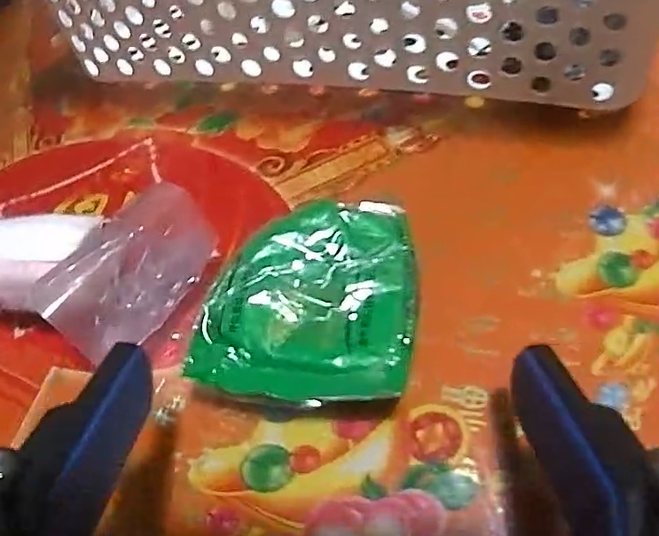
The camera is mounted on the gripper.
### How far away does the green packet seen at (317,303) sit from the point where this was shot? [cm]
14.5

### Quick one: depth of pixel (588,432)? [cm]
8.5

### Check: pixel (13,348) nearer than 10 centimeters to camera?
Nope

### Tell me the distance from the camera to pixel (451,290). [cm]
16.3

### How much distance lies between the green packet seen at (317,303) and pixel (451,290), point to point? [cm]
4.5

### how far away is pixel (222,516) from the camera in this shot
[cm]
13.2

